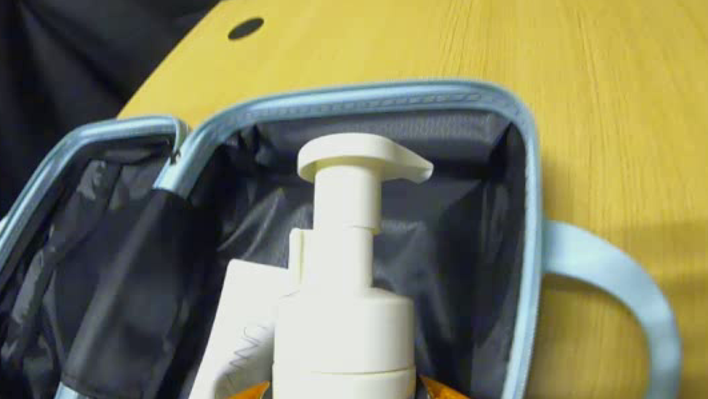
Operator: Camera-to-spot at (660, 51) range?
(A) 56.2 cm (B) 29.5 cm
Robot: (B) 29.5 cm
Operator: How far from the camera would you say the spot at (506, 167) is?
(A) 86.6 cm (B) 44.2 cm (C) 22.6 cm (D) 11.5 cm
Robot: (C) 22.6 cm
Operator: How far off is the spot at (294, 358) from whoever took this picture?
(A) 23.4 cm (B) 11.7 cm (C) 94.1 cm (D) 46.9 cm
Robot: (B) 11.7 cm
